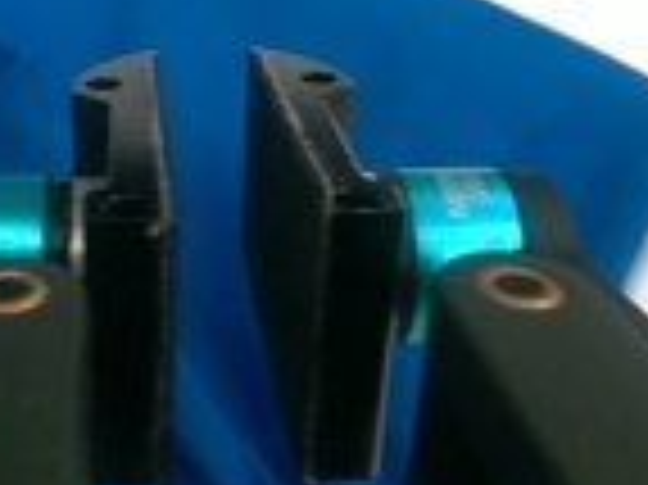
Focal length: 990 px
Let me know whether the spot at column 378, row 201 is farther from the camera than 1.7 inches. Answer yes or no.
yes
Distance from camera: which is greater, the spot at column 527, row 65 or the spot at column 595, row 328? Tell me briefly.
It's the spot at column 527, row 65.
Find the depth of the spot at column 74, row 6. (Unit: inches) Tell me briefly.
Somewhere near 7.9 inches.
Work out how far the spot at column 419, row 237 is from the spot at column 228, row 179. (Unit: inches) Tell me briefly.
It's about 3.9 inches.
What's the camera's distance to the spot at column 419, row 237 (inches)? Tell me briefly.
3.5 inches, roughly.
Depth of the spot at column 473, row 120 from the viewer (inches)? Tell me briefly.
Its depth is about 8.1 inches.
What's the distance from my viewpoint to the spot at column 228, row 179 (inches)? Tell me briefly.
Its depth is about 7.2 inches.
